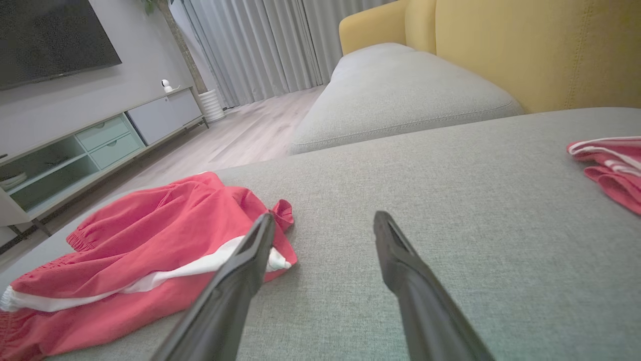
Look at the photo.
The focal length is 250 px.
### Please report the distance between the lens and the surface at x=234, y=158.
174.6 cm

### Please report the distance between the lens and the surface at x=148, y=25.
261.2 cm

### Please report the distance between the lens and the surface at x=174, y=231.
23.7 cm

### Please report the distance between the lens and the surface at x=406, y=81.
70.8 cm

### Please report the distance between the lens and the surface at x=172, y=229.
23.9 cm

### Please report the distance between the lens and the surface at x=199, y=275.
19.9 cm

